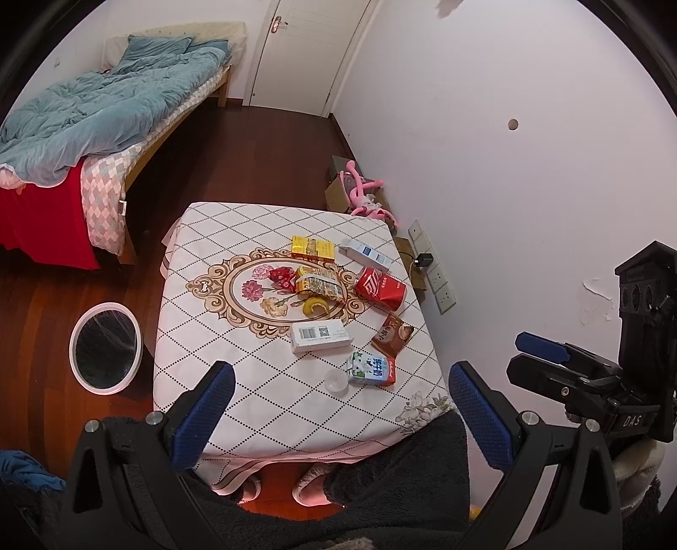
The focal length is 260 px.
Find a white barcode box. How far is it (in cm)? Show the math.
Location: (321, 335)
Edges: (318, 321), (322, 349)
Size in pixels = √((322 − 318)² + (349 − 321)²) = 28 px
Physical size ≈ 5.2 cm
Distance = focal length × physical size / size in pixels = 260 × 5.2 / 28 = 48.3 cm
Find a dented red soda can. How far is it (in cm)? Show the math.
Location: (379, 289)
Edges: (358, 278), (402, 301)
Size in pixels = √((402 − 358)² + (301 − 278)²) = 50 px
Physical size ≈ 10.7 cm
Distance = focal length × physical size / size in pixels = 260 × 10.7 / 50 = 55.6 cm
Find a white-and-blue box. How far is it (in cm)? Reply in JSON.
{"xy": [365, 253], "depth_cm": 63.0}
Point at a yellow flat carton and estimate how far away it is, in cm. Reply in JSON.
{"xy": [312, 248], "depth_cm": 57.7}
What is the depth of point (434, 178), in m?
0.985
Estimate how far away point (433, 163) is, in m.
0.989
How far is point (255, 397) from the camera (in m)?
0.372
